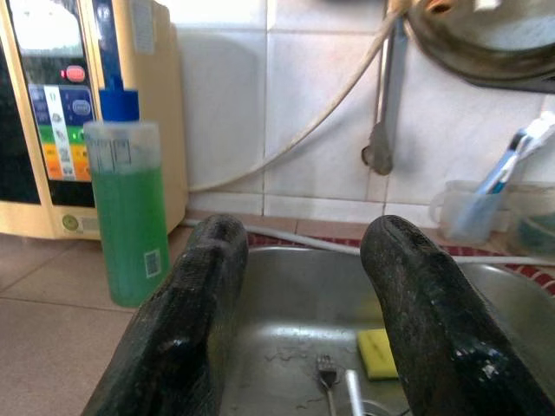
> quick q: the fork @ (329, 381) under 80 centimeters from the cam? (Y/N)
Y
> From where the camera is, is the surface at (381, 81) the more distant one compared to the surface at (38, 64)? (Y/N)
Y
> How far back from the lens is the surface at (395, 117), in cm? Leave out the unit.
50.6
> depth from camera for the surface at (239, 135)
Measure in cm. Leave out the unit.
53.7
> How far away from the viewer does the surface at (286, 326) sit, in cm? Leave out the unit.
51.6
